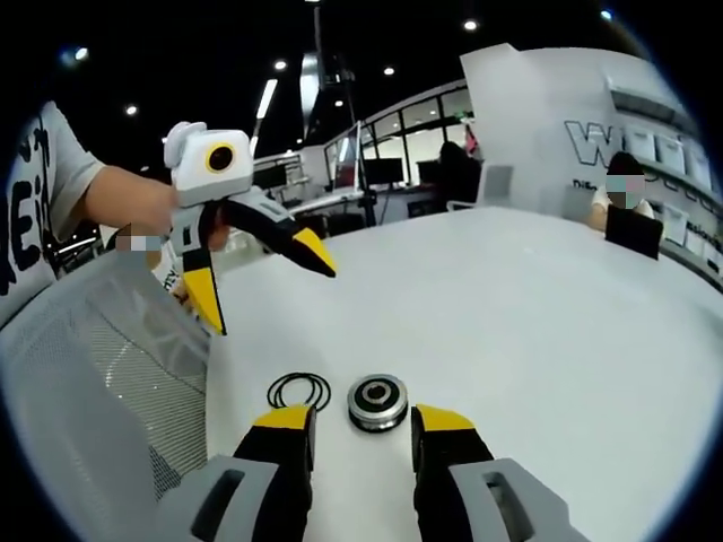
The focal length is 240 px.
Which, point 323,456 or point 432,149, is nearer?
point 323,456

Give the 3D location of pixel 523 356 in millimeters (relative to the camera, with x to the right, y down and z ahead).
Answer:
(147, 64, 178)

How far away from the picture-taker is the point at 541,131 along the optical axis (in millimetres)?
1343

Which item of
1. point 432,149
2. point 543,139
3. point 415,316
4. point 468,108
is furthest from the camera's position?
point 432,149

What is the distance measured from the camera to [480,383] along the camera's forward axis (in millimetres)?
165

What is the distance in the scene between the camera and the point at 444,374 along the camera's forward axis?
18.3 cm

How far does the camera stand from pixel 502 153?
1.745 meters

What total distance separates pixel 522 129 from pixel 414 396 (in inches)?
97.99

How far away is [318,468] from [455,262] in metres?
0.372

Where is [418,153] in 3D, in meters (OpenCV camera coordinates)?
(0.828, -2.041, 3.159)

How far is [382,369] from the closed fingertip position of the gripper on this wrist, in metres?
0.074

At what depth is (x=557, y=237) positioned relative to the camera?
0.485 m

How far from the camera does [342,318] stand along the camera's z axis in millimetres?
281

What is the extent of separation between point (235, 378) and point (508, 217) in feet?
2.969

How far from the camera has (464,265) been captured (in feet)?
1.247

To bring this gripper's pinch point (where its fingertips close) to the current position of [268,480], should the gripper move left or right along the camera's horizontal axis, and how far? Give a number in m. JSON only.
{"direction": "left", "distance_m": 0.031}

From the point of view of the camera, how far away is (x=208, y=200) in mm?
173

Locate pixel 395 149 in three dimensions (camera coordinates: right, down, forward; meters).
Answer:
(0.526, -2.273, 3.458)

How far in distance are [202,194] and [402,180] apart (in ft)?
8.725

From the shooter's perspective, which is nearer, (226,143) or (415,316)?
(226,143)

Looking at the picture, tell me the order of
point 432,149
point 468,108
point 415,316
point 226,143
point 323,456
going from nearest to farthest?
1. point 323,456
2. point 226,143
3. point 415,316
4. point 468,108
5. point 432,149

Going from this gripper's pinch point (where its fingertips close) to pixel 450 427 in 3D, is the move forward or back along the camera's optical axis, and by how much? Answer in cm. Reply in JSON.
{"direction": "back", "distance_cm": 5.2}

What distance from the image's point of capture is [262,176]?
2.873 metres

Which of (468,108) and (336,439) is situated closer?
(336,439)

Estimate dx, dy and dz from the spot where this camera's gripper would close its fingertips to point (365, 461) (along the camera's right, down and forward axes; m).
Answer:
(-0.003, 0.049, -0.003)

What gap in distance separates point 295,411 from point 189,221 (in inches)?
6.66

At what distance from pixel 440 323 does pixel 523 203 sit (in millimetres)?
2205
